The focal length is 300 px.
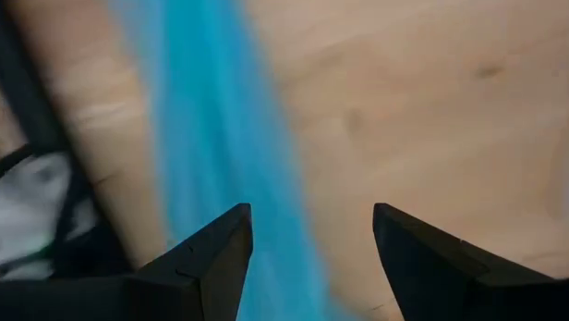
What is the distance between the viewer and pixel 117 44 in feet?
0.60

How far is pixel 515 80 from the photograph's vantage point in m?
0.20

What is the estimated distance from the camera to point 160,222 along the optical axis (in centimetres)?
20.4

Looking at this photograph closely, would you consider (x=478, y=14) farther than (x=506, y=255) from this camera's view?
No

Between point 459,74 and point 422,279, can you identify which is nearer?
point 422,279

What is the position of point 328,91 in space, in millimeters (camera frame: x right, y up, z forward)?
(28, 45, 194)

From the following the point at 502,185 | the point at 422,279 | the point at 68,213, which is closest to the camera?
the point at 422,279

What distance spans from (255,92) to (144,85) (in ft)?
0.23

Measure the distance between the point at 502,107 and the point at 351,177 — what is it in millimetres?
114

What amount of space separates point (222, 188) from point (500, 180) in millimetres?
196

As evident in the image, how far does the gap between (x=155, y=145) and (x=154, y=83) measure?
39 millimetres

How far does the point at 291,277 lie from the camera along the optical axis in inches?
8.45

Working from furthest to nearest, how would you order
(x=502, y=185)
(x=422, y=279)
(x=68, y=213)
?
(x=502, y=185)
(x=68, y=213)
(x=422, y=279)

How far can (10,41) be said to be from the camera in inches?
6.89

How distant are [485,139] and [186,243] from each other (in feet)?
0.70

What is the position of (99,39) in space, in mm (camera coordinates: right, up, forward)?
(-113, 74, 182)

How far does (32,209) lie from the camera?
176mm

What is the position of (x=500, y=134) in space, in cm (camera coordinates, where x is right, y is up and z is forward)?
(14.9, 1.8, 20.4)

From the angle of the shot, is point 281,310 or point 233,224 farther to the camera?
point 281,310

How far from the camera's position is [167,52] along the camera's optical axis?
0.19 metres

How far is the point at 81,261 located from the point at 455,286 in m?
0.19

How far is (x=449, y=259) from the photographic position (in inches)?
2.52

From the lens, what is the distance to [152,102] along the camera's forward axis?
0.19 metres
